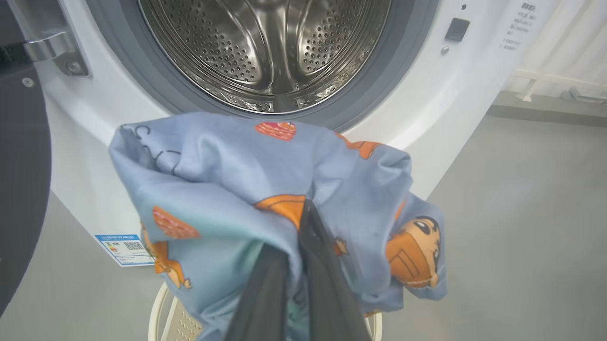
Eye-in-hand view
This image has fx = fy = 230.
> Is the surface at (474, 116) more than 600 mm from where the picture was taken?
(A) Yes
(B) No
B
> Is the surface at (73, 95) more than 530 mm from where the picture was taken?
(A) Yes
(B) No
B
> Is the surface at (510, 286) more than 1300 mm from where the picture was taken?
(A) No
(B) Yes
A
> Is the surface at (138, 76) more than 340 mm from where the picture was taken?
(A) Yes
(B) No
B
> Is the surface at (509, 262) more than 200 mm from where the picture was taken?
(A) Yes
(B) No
A
